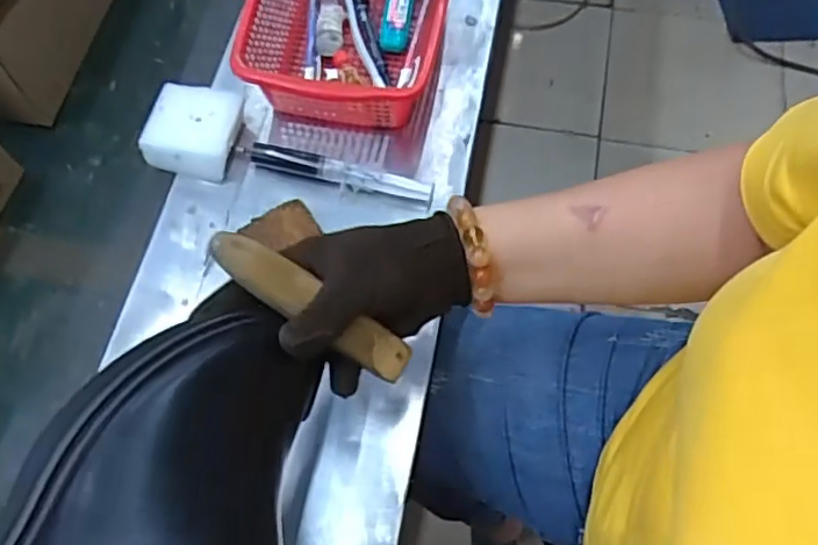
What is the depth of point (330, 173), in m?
0.51
